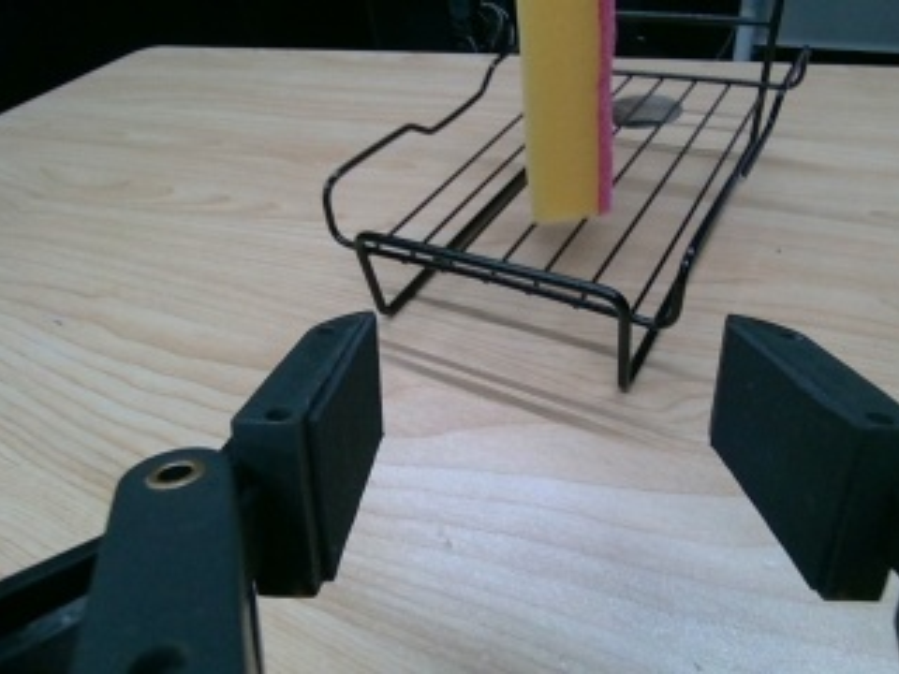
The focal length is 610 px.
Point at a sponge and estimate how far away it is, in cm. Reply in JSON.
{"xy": [577, 99], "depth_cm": 20.3}
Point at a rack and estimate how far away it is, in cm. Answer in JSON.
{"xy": [695, 119], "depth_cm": 36.0}
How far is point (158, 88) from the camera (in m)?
0.533
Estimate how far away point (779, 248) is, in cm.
26.3
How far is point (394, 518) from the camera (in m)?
0.191
